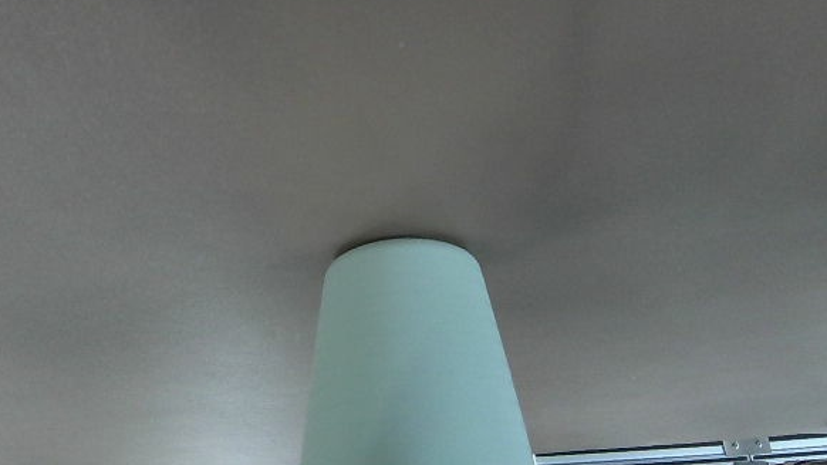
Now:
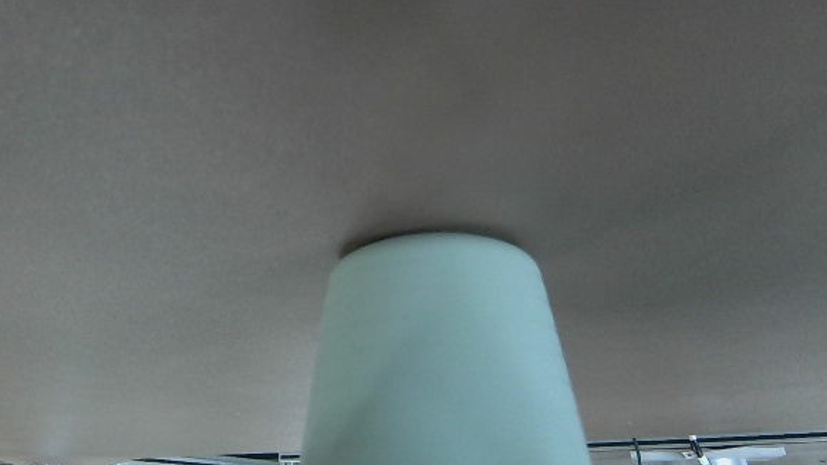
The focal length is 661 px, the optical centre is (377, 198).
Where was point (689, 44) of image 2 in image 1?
[605, 124]
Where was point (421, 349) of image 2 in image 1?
[413, 312]
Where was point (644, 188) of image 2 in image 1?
[559, 213]
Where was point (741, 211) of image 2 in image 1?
[615, 234]
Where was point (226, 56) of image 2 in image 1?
[340, 101]
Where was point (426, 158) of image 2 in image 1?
[431, 180]
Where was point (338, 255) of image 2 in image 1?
[334, 251]
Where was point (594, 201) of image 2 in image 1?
[526, 220]
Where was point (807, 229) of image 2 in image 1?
[653, 252]
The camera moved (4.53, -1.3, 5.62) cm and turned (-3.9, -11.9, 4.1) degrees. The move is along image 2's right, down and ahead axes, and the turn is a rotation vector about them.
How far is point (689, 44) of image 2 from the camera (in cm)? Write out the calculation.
Match in image 1: (605, 124)
Lens distortion: small
Corrected for the turn = (605, 124) rotated by (3.9, 11.9, -4.1) degrees = (768, 45)
Disparity in x = 768 - 689 = 79 px
Pixels from centre = 768 - 377 = 391 px
Depth = (focal length * move right - pixels from centre * move ahead) / disparity = (661 * 4.53 - 391 * 5.62) / 79 = (2994.33 - 2197.42) / 79 = 796.91 / 79 = 10.1 cm
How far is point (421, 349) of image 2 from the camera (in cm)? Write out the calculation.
Match in image 1: (413, 312)
Lens distortion: small
Corrected for the turn = (413, 312) rotated by (3.9, 11.9, -4.1) degrees = (560, 261)
Disparity in x = 560 - 421 = 139 px
Pixels from centre = 560 - 377 = 183 px
Depth = (focal length * move right - pixels from centre * move ahead) / disparity = (661 * 4.53 - 183 * 5.62) / 139 = (2994.33 - 1028.46) / 139 = 1965.87 / 139 = 14.1 cm
